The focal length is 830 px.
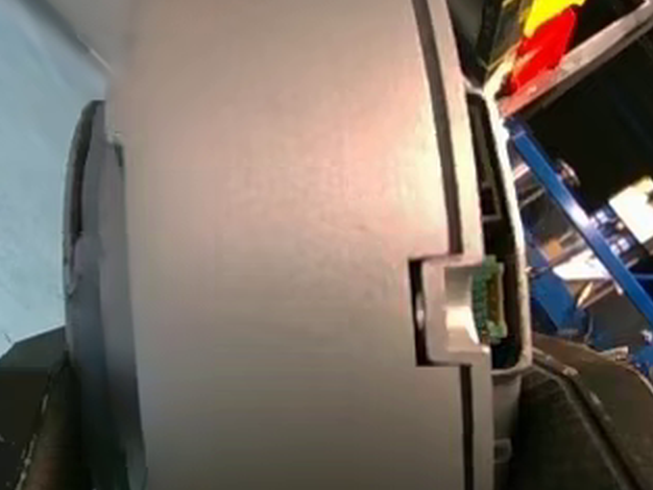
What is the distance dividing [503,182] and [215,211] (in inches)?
1.17

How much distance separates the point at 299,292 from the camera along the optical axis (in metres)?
0.076

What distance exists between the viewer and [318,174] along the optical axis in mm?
79

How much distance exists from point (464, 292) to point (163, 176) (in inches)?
1.19

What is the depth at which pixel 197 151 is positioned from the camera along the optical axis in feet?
0.260

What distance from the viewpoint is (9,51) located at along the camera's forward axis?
537 mm

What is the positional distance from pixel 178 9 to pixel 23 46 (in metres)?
0.548

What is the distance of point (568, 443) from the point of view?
3.20 inches

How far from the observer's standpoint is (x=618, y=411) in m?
0.080

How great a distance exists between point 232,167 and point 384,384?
0.081 feet

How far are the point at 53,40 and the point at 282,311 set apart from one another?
2.252ft

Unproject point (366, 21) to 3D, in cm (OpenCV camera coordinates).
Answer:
(0.4, -2.3, 8.9)

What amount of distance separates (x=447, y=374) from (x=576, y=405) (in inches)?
0.56

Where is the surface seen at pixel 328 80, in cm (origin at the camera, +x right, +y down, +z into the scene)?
(0.0, -1.6, 8.4)

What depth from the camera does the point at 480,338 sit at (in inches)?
3.09

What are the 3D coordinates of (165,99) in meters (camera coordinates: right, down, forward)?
(-0.016, -0.015, 0.082)

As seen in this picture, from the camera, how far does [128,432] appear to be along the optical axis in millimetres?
79

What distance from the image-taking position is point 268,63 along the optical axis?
0.084 metres
